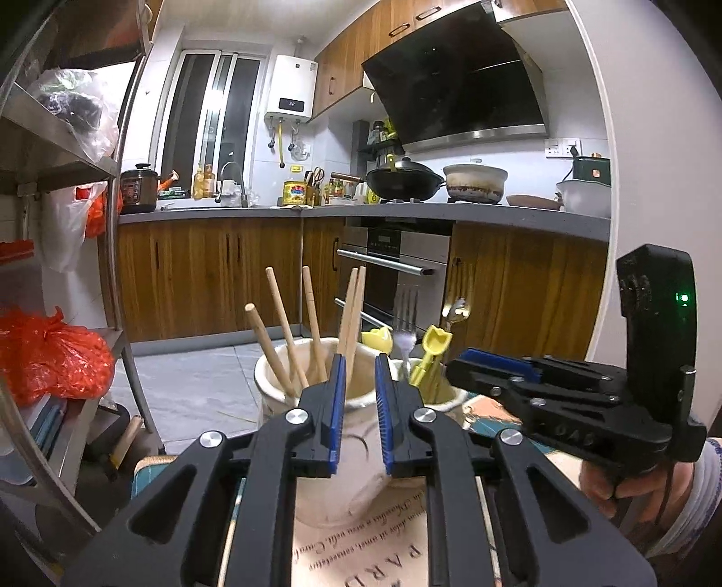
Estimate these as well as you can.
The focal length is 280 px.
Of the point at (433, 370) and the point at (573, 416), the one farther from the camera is the point at (433, 370).
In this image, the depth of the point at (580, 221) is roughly 38.1 cm.
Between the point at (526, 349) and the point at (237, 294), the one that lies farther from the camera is the point at (237, 294).
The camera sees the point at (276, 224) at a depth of 148.5 cm.
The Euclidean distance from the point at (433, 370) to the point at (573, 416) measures 15.9 cm.
